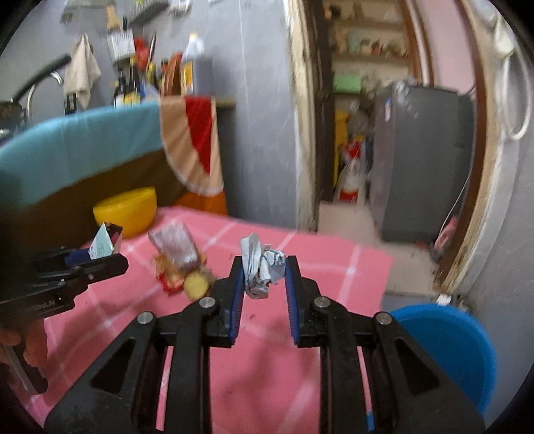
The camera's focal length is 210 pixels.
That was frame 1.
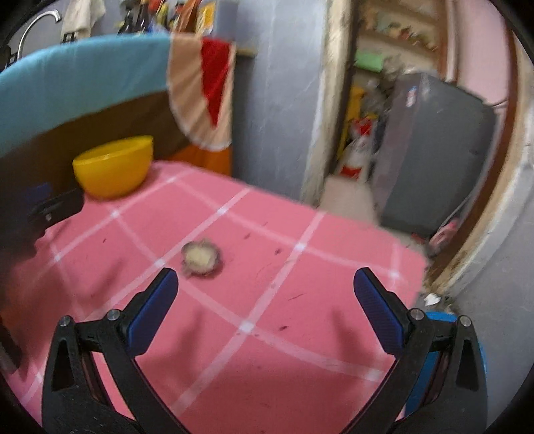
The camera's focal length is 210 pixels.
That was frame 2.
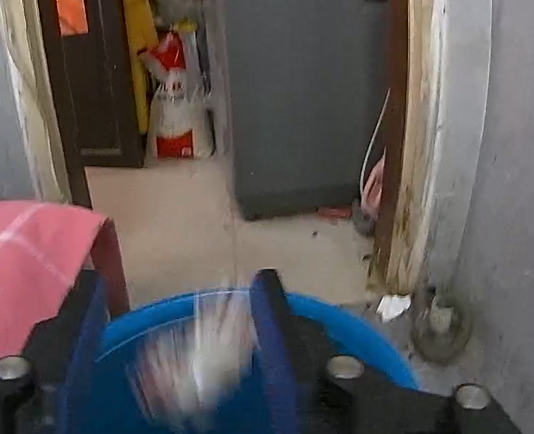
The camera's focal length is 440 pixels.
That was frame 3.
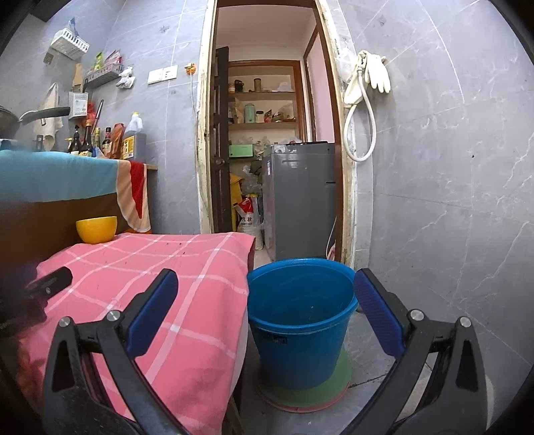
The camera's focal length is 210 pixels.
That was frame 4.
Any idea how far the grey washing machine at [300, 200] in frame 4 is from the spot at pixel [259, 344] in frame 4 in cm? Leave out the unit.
102.7
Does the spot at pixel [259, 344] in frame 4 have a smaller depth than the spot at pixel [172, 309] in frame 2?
no
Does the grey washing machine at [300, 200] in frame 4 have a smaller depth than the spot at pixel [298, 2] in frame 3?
no
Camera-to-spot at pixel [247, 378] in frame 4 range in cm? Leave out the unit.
47.8
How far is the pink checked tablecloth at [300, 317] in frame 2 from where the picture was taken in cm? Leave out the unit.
14.2
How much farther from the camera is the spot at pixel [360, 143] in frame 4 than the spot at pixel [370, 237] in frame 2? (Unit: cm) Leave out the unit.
65.9
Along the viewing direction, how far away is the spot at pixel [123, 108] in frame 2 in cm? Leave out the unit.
24.8
